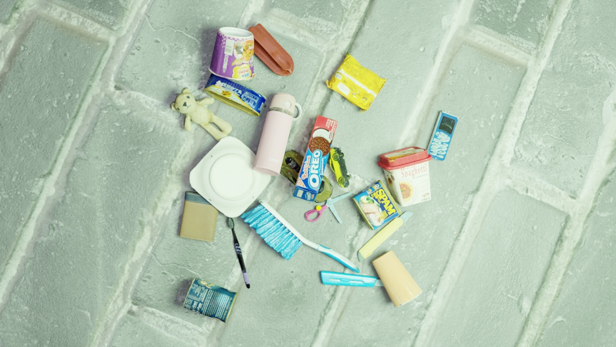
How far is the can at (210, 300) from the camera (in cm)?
106.1
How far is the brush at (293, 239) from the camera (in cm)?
109.3
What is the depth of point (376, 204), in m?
1.07
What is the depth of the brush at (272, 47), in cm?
108.7
